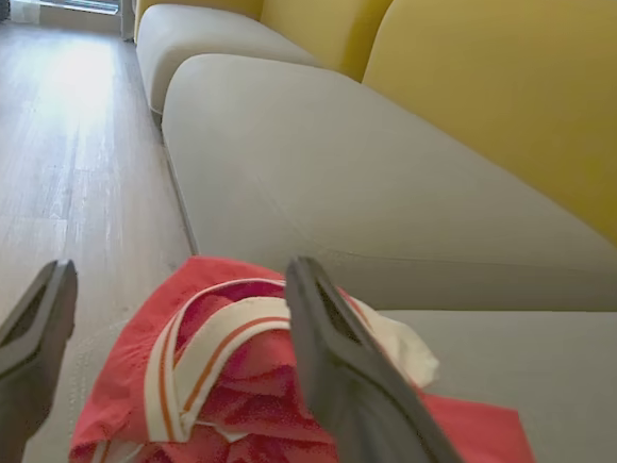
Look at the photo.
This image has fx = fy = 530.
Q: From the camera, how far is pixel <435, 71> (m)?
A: Close to 1.334 m.
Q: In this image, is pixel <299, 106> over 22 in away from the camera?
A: yep
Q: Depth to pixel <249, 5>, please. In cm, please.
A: 255.5 cm.
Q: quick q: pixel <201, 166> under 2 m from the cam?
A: yep
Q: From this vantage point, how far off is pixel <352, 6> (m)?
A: About 1.687 m from the camera.
